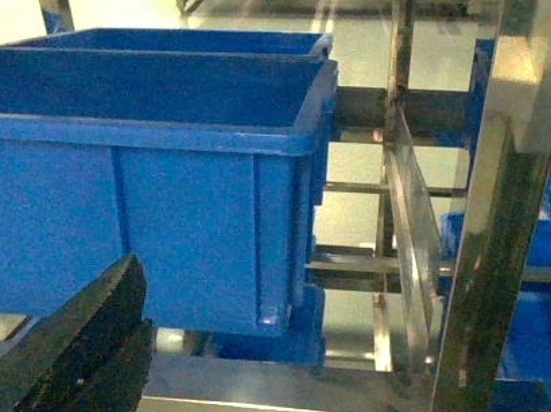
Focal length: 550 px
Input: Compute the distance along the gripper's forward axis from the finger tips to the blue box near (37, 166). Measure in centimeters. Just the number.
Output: 26.1
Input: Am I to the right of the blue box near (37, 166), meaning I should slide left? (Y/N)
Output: Y
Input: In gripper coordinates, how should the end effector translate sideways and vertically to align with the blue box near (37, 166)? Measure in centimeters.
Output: left by 21.4 and down by 13.9
